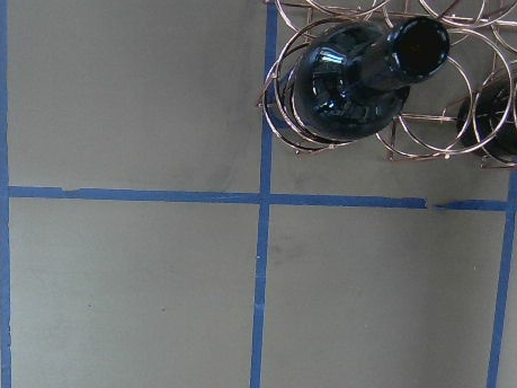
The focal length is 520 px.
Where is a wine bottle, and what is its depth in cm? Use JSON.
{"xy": [354, 75], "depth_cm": 28.8}
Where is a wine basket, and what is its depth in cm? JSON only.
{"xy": [497, 26], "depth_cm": 47.4}
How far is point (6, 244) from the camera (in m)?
0.49
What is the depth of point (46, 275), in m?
0.50
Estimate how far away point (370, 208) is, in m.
0.49
